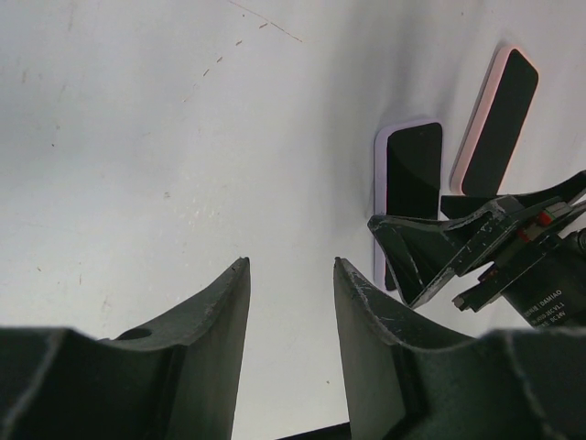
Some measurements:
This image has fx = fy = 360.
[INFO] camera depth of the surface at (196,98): 20 cm
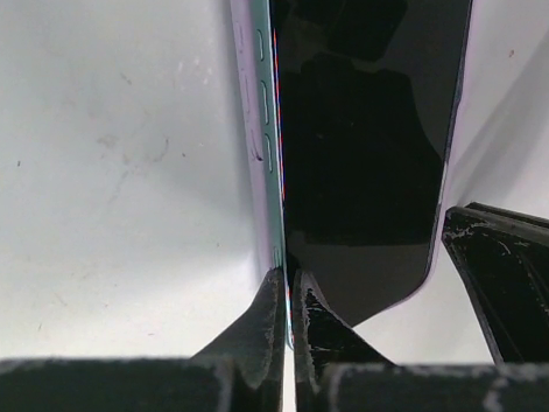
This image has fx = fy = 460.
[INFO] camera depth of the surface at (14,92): 11 cm
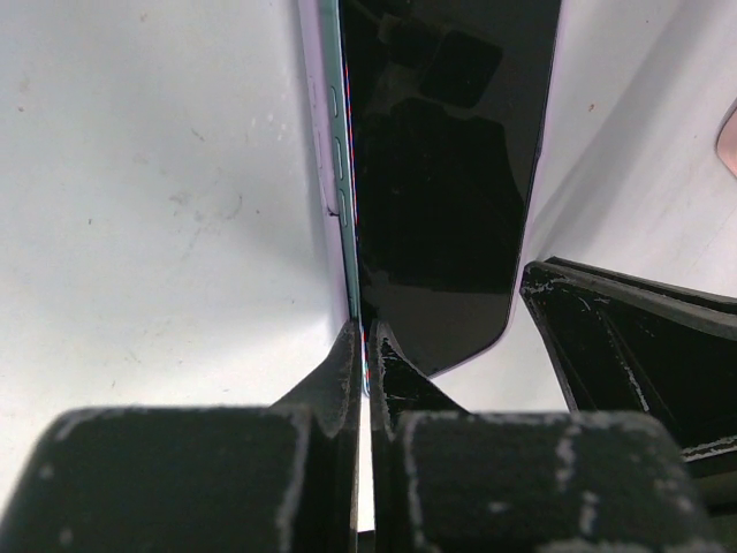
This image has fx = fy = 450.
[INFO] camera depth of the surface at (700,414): 14 cm
